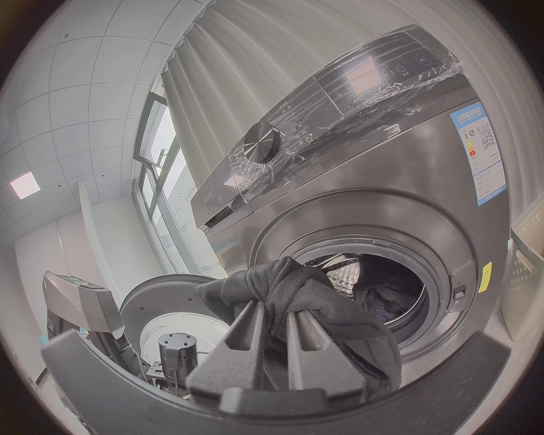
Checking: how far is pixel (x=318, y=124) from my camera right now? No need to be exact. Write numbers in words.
One hundred fifty-four millimetres.
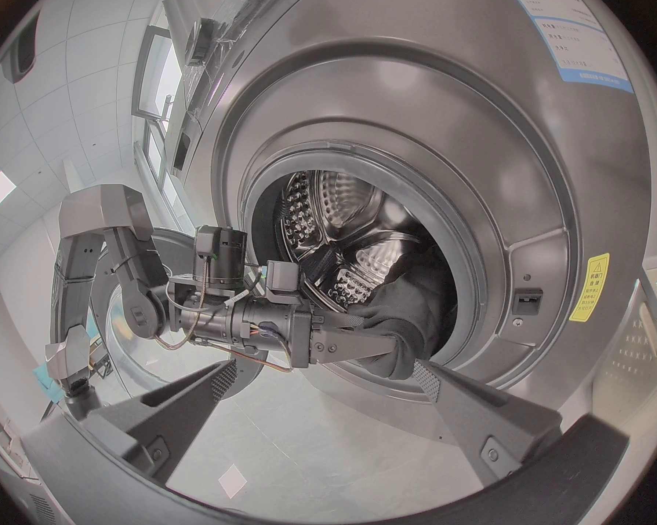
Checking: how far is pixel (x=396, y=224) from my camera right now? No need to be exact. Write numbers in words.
Four hundred thirty-six millimetres.
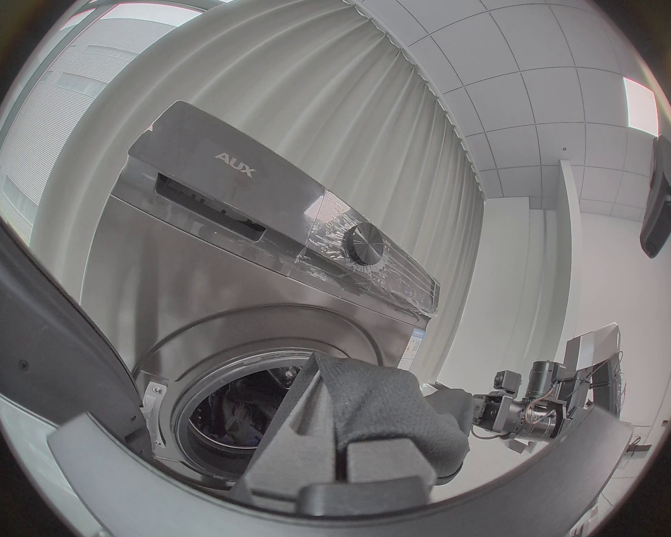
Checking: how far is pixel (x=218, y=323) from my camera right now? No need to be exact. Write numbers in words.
One hundred seventy-one millimetres.
